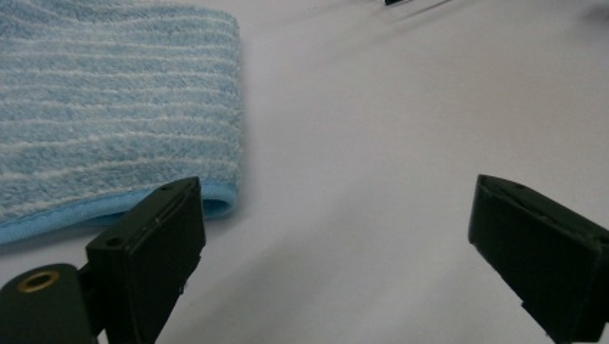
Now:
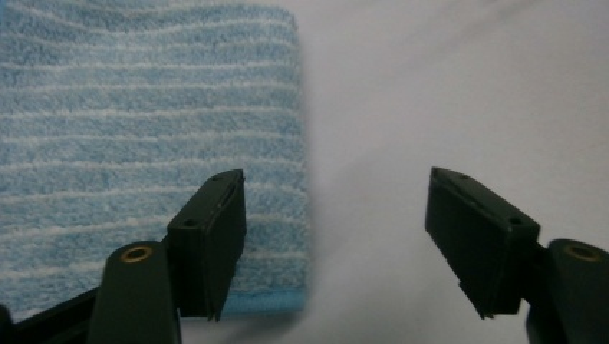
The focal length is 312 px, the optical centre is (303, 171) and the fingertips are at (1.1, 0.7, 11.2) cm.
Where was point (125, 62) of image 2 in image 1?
[92, 40]
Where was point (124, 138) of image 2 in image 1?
[88, 89]
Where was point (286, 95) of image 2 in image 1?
[227, 67]
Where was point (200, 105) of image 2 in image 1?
[155, 70]
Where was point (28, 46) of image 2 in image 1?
[5, 22]
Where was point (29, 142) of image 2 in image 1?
[0, 88]
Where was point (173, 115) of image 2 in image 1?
[132, 76]
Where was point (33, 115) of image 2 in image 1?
[5, 71]
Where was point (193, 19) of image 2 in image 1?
[152, 14]
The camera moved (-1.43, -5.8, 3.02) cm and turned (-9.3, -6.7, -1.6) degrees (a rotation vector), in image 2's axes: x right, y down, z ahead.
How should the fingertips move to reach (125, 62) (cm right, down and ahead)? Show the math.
Match in image 1: (92, 40)
Lens distortion: small
Corrected for the turn = (92, 40) rotated by (9.3, 6.7, 1.6) degrees = (131, -18)
Shift in y = -18 - 62 = -80 px
Pixels from centre = -18 - 171 = -189 px
Depth = (focal length * move down - pixels from centre * move ahead) / shift = (312 * (-5.8) - (-189) * 3.02) / (-80) = (-1809.6 - (-570.78)) / (-80) = -1238.82 / (-80) = 15.5 cm
Right of the camera = (x - centre x) * depth / focal length = (125 - 303) * 15.5 / 312 = -8.8 cm
Down from the camera = (y - centre y) * depth / focal length = (62 - 171) * 15.5 / 312 = -5.4 cm
Offset = (right, down, depth) - fingertips = (-8.8, -5.4, 15.5) - (1.1, 0.7, 11.2) = (-9.9, -6.1, 4.3) cm
Between the fingers? no
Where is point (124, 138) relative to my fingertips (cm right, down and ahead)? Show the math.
Match in image 1: (88, 89)
Lens distortion: small
Corrected for the turn = (88, 89) rotated by (9.3, 6.7, 1.6) degrees = (131, 34)
Shift in y = 34 - 138 = -104 px
Pixels from centre = 34 - 171 = -137 px
Depth = (focal length * move down - pixels from centre * move ahead) / shift = (312 * (-5.8) - (-137) * 3.02) / (-104) = (-1809.6 - (-413.74)) / (-104) = -1395.86 / (-104) = 13.4 cm
Right of the camera = (x - centre x) * depth / focal length = (124 - 303) * 13.4 / 312 = -7.7 cm
Down from the camera = (y - centre y) * depth / focal length = (138 - 171) * 13.4 / 312 = -1.4 cm
Offset = (right, down, depth) - fingertips = (-7.7, -1.4, 13.4) - (1.1, 0.7, 11.2) = (-8.8, -2.1, 2.2) cm
Between the fingers? no
